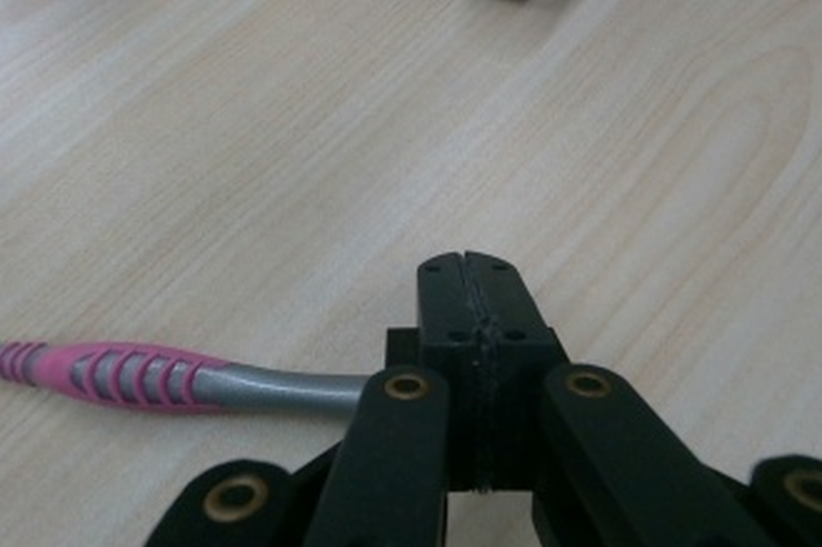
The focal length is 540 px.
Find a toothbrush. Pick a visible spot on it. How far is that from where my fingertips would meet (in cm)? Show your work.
Where the fingertips would meet: at (466, 295), depth ≈ 11.4 cm
Toothbrush: at (116, 378), depth ≈ 10.8 cm
Ahead = object depth − fingertip depth = 10.8 − 11.4 = -0.6 cm
Right of the fingertips ≈ -7.0 cm
Down from the fingertips ≈ 1.6 cm
Total distance = √(ahead² + right² + down²) = √((-0.6)² + (-7.0)² + 1.6²) = 7.2 cm
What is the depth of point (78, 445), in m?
0.113
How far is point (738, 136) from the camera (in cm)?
13.8
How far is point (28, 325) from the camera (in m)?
0.123
